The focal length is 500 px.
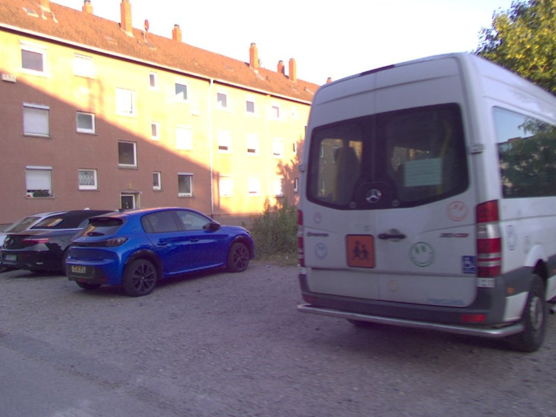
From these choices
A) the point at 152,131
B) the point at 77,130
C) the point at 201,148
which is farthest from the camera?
the point at 201,148

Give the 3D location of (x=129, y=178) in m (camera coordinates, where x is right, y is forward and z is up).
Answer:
(-8.00, 26.32, 1.60)

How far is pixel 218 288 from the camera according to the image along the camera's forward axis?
28.9ft

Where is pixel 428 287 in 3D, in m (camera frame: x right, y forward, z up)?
(1.22, 4.12, -0.62)

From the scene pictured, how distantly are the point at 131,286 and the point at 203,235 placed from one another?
180cm

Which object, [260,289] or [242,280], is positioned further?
[242,280]

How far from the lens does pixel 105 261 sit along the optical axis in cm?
797

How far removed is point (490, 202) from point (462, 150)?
45 cm

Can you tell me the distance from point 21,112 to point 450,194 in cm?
2228

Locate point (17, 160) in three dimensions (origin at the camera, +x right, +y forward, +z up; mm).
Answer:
(-11657, 21595, 2083)

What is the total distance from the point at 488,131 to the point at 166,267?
6116 mm

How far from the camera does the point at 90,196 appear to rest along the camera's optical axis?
2437 cm

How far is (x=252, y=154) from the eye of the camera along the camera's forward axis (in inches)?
1444

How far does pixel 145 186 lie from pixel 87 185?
3405 mm

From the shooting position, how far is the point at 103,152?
25.0 meters

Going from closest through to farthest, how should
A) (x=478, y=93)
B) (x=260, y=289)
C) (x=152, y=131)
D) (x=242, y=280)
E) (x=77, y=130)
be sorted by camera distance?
(x=478, y=93) → (x=260, y=289) → (x=242, y=280) → (x=77, y=130) → (x=152, y=131)

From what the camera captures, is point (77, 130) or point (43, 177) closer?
point (43, 177)

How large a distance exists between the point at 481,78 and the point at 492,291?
5.26 ft

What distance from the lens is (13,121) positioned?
2153 centimetres

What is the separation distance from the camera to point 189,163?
1175 inches

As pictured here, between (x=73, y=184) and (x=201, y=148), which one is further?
(x=201, y=148)

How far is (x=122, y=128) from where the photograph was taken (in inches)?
1026

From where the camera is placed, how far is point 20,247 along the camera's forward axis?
10.6 meters
